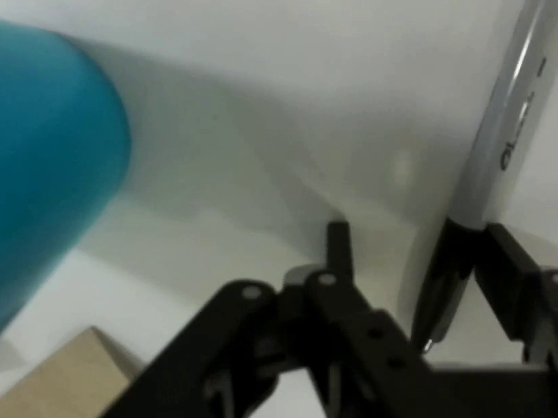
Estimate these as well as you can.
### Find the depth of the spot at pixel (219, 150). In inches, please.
6.2 in

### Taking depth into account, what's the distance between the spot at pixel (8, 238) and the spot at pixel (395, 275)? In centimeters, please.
12.0 cm

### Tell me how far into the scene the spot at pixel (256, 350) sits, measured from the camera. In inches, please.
4.5 in

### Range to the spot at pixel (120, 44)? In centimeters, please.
14.9 cm

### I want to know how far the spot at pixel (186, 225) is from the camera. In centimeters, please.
16.8 cm

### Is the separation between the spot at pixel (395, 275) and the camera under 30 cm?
yep

